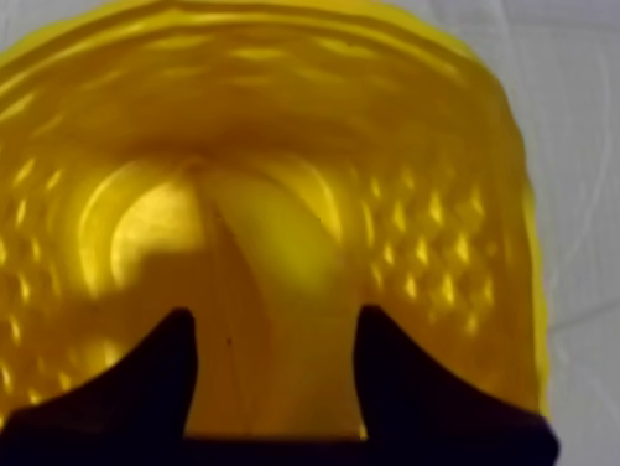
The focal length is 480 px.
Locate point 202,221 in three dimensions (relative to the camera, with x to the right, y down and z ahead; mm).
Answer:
(-47, -5, 208)

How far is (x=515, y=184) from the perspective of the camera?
0.432 ft

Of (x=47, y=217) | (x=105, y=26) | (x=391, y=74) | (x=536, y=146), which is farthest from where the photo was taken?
(x=536, y=146)

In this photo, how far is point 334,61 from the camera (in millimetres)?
147

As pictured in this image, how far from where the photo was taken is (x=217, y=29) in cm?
12.6

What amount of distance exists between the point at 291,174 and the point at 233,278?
0.053 m

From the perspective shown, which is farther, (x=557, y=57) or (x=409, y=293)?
(x=557, y=57)

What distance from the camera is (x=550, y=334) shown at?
0.805 ft

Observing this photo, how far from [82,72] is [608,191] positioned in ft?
0.923

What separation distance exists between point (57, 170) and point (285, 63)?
3.80 inches

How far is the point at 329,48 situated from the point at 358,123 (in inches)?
1.64

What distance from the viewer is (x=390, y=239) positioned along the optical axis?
198 millimetres

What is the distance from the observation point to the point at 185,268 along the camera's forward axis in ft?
0.679

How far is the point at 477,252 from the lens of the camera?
154 millimetres

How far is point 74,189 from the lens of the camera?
0.602 feet

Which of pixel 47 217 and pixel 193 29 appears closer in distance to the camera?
pixel 193 29

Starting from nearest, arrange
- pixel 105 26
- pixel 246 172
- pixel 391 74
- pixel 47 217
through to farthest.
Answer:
pixel 105 26, pixel 391 74, pixel 47 217, pixel 246 172

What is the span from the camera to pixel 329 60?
0.146m

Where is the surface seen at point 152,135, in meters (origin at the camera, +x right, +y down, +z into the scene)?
(-0.063, -0.039, 0.185)

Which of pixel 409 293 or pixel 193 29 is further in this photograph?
pixel 409 293

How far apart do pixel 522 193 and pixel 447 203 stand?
36 millimetres

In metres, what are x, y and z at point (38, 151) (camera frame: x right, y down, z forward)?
(-0.095, -0.029, 0.148)
